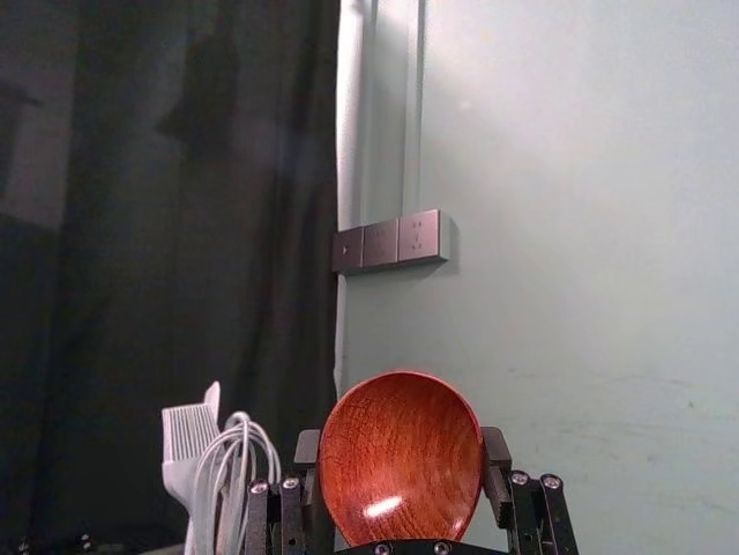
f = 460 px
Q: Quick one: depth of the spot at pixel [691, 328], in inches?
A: 22.4 inches from the camera.
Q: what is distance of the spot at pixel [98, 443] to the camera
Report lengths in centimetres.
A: It's 73.1 centimetres away.
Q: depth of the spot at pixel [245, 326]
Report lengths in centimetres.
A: Somewhere near 87.0 centimetres.
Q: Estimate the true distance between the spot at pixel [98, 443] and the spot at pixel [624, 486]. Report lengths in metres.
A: Roughly 0.785 metres.
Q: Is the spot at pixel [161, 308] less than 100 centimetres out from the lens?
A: Yep
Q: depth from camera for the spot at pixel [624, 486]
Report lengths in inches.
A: 23.2 inches from the camera.
